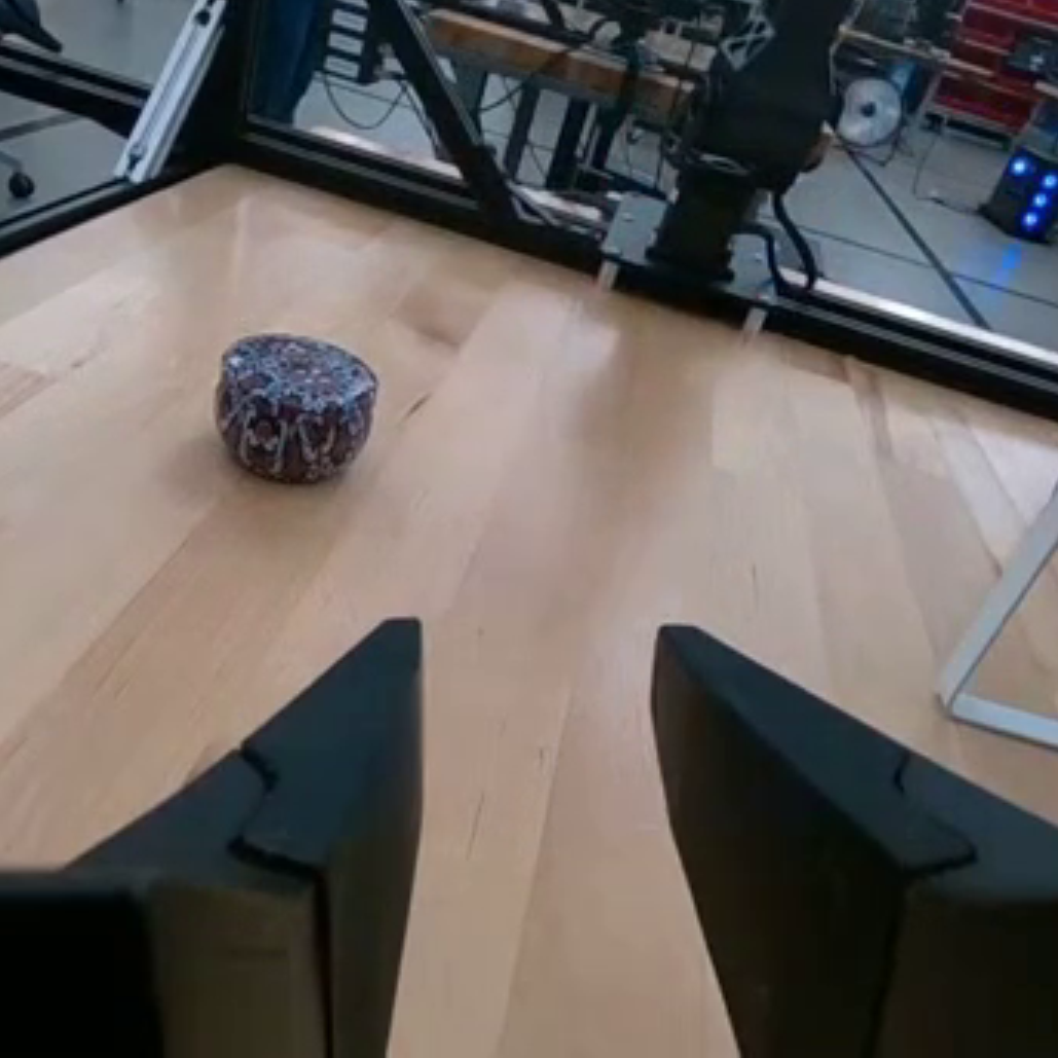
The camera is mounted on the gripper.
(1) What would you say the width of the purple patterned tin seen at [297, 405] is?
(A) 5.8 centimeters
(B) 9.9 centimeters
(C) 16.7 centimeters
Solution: A
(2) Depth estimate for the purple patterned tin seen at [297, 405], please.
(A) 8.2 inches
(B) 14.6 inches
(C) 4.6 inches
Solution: B
